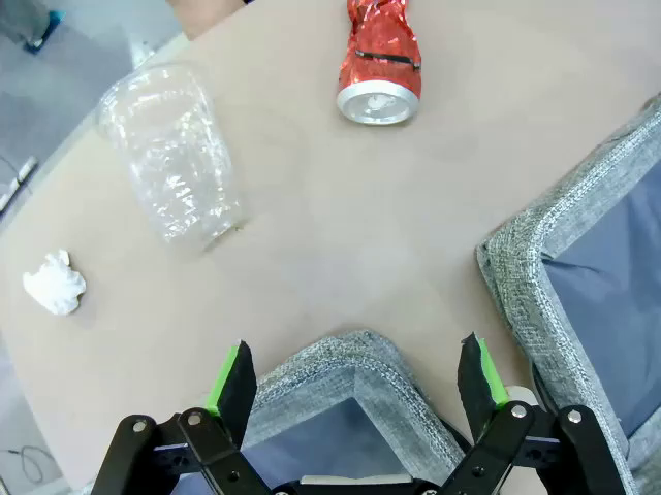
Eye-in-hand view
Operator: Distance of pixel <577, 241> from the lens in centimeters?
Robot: roughly 21.2 centimetres
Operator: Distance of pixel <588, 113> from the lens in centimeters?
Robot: roughly 22.6 centimetres
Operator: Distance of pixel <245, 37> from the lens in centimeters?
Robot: roughly 27.8 centimetres
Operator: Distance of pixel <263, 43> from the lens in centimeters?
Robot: roughly 27.4 centimetres
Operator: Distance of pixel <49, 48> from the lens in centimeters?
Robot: roughly 151.6 centimetres
